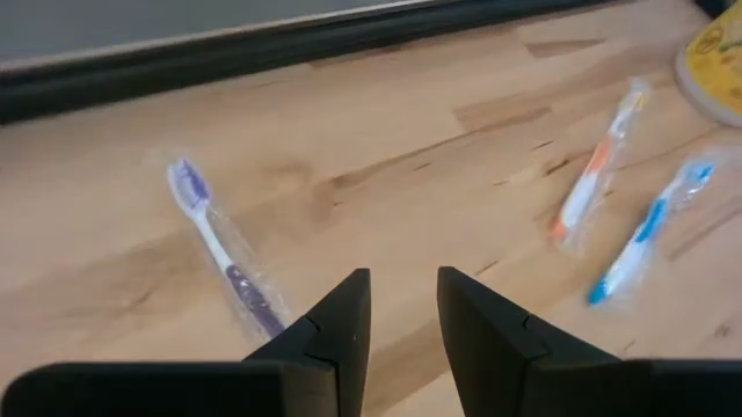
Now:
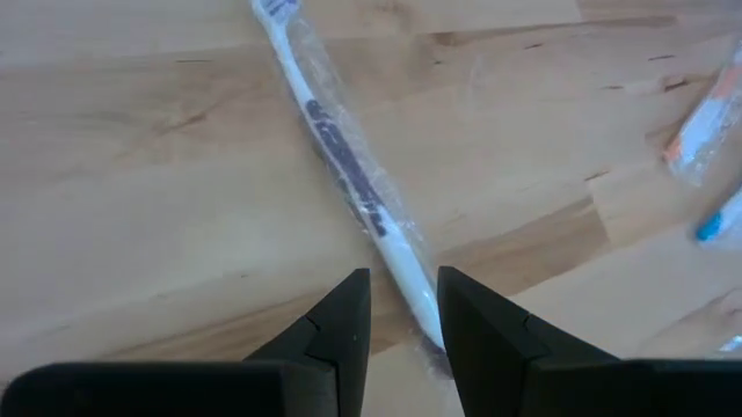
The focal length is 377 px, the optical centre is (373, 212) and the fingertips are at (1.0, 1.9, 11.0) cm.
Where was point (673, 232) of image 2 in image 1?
[568, 301]
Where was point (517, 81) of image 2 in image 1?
[409, 201]
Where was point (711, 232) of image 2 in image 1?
[600, 295]
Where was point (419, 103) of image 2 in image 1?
[321, 243]
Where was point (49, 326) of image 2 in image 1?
out of view
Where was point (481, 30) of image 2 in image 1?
[372, 165]
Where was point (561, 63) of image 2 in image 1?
[448, 174]
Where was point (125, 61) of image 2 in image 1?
[88, 264]
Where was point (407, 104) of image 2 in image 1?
[313, 245]
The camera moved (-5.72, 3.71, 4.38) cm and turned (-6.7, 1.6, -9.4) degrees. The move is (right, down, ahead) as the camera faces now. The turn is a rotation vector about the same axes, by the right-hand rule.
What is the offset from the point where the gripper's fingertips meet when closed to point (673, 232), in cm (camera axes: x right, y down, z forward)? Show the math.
In image 1: (568, 301)
Lens distortion: small
Without the rotation = (568, 301) rotated by (6.7, -1.6, 9.4) degrees = (537, 283)
Disparity in x = 537 - 673 = -136 px
Pixels from centre = 537 - 373 = 164 px
Depth = (focal length · move right - pixels from centre · move ahead) / disparity = (377 · (-5.72) - 164 · 4.38) / (-136) = (-2156.44 - 718.32) / (-136) = -2874.76 / (-136) = 21.1 cm
Right of the camera ≈ 17.0 cm
Down from the camera ≈ 1.2 cm
Offset = (right, down, depth) - fingertips = (17.0, 1.2, 21.1) - (1.0, 1.9, 11.0) = (16.0, -0.7, 10.1) cm
Between the fingers? no
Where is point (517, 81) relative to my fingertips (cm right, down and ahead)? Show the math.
In image 1: (409, 201)
Lens distortion: small
Without the rotation = (409, 201) rotated by (6.7, -1.6, 9.4) degrees = (404, 162)
Disparity in x = 404 - 517 = -113 px
Pixels from centre = 404 - 373 = 31 px
Depth = (focal length · move right - pixels from centre · move ahead) / disparity = (377 · (-5.72) - 31 · 4.38) / (-113) = (-2156.44 - 135.78) / (-113) = -2292.22 / (-113) = 20.3 cm
Right of the camera = (x - centre x) · depth / focal length = (517 - 373) · 20.3 / 377 = 7.8 cm
Down from the camera = (y - centre y) · depth / focal length = (81 - 212) · 20.3 / 377 = -7.1 cm
Offset = (right, down, depth) - fingertips = (7.8, -7.1, 20.3) - (1.0, 1.9, 11.0) = (6.8, -9.0, 9.3) cm
Between the fingers? no
